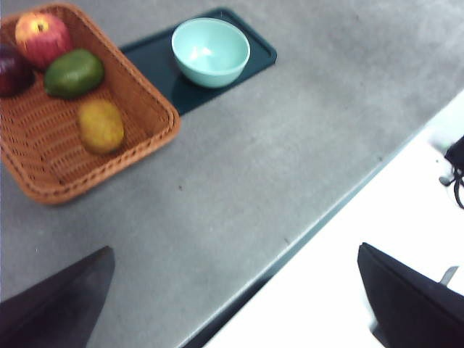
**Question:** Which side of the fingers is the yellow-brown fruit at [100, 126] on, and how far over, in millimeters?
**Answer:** Left by 170 mm.

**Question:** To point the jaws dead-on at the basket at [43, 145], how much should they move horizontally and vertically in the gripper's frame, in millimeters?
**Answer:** Left by 254 mm and down by 45 mm.

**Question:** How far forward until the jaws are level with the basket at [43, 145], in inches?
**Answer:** 12.4 in.

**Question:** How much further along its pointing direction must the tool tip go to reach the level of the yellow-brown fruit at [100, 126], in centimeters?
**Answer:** 29.8 cm.

